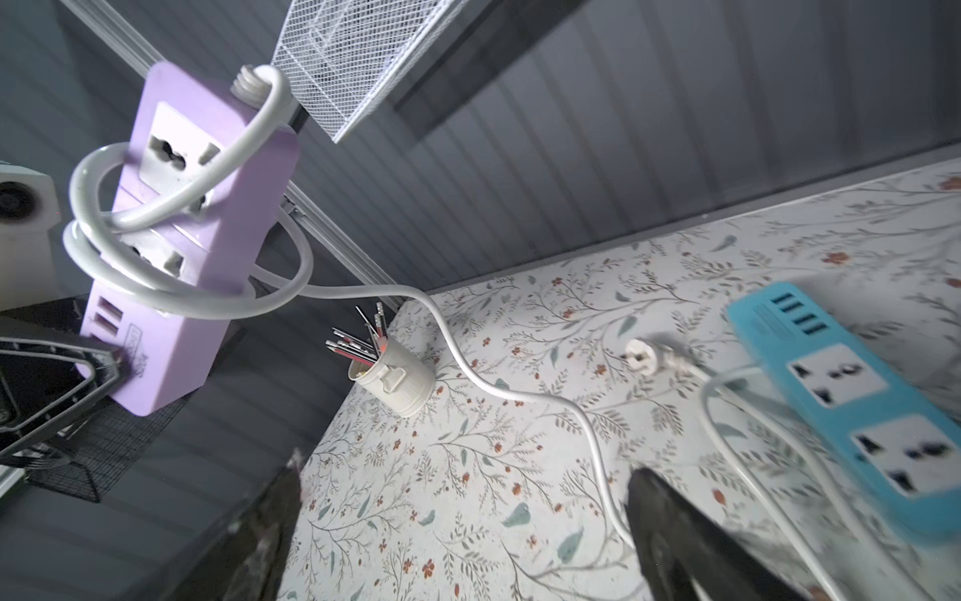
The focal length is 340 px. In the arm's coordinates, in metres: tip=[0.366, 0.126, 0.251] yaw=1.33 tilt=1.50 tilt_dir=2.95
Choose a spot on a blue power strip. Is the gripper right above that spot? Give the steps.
Blue power strip: pixel (853, 411)
Going straight down, the gripper lands: below the picture
Gap right in the picture ≈ 0.142 m
Gap up in the picture ≈ 0.087 m
Picture right, in the arm's axes = (cos(yaw), sin(yaw)) = (cos(1.33), sin(1.33)) = (0.238, 0.971)
Picture up, in the arm's axes = (-sin(yaw), cos(yaw)) = (-0.971, 0.238)
Move = gap right × picture right + gap up × picture up = 0.142 × (0.238, 0.971) + 0.087 × (-0.971, 0.238) = (-0.051, 0.159) m
Goal = tip + move = (0.366, 0.126) + (-0.051, 0.159) = (0.315, 0.285) m
Distance to move = √((-0.051)² + 0.159²) = 0.167 m
Lined up (within 0.02 m)? 0.167 ≥ 0.02, so no
